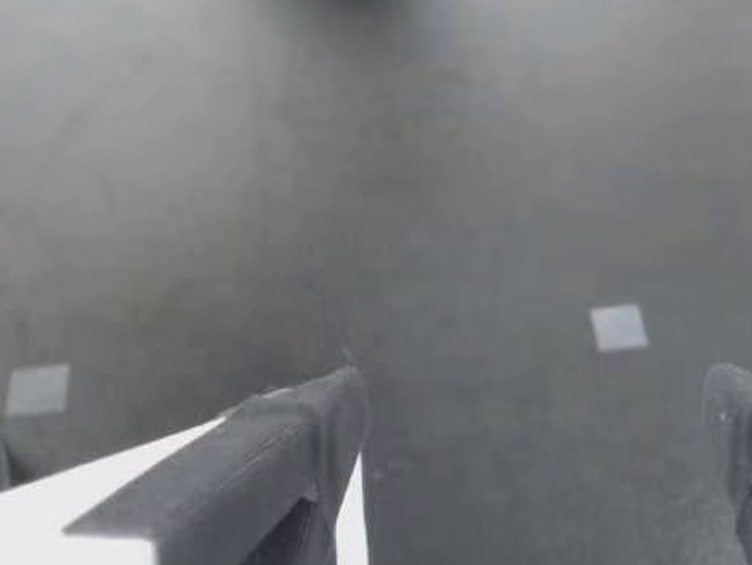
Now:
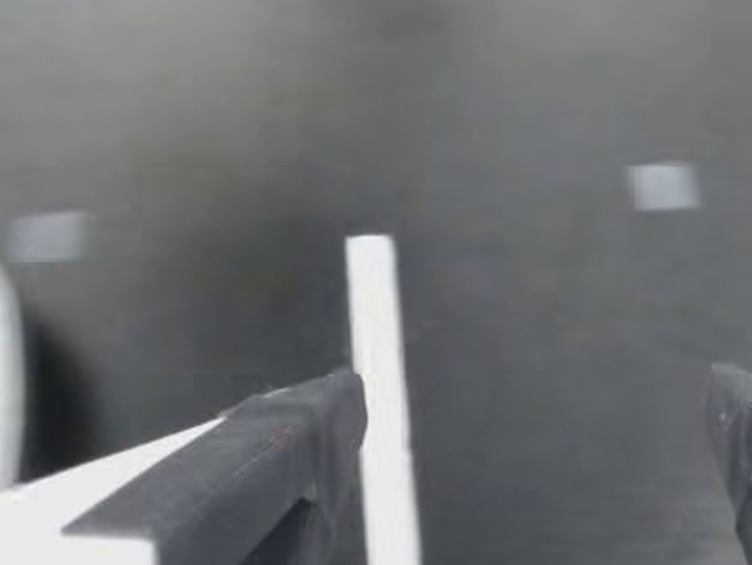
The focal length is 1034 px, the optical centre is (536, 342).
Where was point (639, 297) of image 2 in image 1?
[599, 433]
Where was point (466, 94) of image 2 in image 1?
[432, 243]
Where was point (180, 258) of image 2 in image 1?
[161, 407]
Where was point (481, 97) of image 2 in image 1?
[446, 246]
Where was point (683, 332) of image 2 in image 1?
[642, 466]
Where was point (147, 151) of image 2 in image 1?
[130, 305]
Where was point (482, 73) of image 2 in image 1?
[447, 223]
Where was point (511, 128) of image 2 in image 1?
[475, 275]
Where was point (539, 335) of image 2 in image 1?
[505, 474]
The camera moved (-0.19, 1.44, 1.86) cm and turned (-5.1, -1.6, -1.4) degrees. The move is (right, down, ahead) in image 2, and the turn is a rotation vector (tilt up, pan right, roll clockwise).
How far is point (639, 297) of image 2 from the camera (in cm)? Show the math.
Same point in image 1: (599, 433)
Lens distortion: small
Corrected for the turn = (599, 433) rotated by (5.1, 1.6, 1.4) degrees = (627, 343)
Disparity in y = 343 - 297 = 46 px
Pixels from centre = 343 - 342 = 1 px
Depth = (focal length * move down - pixels from centre * move ahead) / disparity = (1034 * 1.44 - 1 * 1.86) / 46 = (1488.96 - 1.86) / 46 = 1487.1 / 46 = 32.3 cm
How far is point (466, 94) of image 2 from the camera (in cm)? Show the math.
Same point in image 1: (432, 243)
Lens distortion: small
Corrected for the turn = (432, 243) rotated by (5.1, 1.6, 1.4) degrees = (464, 147)
Disparity in y = 147 - 94 = 53 px
Pixels from centre = 147 - 342 = -195 px
Depth = (focal length * move down - pixels from centre * move ahead) / disparity = (1034 * 1.44 - (-195) * 1.86) / 53 = (1488.96 - (-362.7)) / 53 = 1851.66 / 53 = 34.9 cm
